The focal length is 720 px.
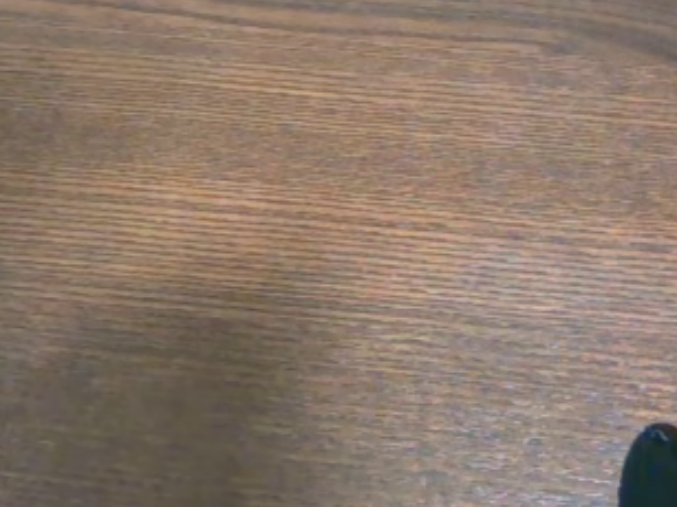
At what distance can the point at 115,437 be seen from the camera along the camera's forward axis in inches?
6.96

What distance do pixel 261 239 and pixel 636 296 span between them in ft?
0.35

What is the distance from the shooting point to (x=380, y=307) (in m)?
0.20

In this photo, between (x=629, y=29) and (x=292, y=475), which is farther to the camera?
(x=629, y=29)

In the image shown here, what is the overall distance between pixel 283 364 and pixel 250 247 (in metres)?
0.04

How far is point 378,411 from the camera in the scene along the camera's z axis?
0.613 feet

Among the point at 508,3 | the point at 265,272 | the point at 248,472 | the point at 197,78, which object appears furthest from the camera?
the point at 508,3

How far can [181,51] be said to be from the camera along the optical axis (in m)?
0.23

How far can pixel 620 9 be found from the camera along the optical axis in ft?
0.85

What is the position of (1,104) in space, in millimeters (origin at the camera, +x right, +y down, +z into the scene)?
(-106, -46, 214)

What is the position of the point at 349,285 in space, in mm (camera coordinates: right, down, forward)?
(3, 9, 201)

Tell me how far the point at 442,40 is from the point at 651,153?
0.08m

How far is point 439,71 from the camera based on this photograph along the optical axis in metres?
0.24

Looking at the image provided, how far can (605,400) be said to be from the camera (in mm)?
195

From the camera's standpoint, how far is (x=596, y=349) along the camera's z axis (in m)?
0.20

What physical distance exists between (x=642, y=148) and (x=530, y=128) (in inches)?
1.42

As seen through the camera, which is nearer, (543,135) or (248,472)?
(248,472)

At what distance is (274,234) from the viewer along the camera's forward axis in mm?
205

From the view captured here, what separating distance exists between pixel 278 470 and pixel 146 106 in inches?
4.58

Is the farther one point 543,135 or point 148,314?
point 543,135

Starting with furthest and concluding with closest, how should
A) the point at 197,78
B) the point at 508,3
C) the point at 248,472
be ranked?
the point at 508,3, the point at 197,78, the point at 248,472

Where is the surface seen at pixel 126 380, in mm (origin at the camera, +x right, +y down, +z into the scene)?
(-54, 32, 183)

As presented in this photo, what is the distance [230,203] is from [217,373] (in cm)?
5.0
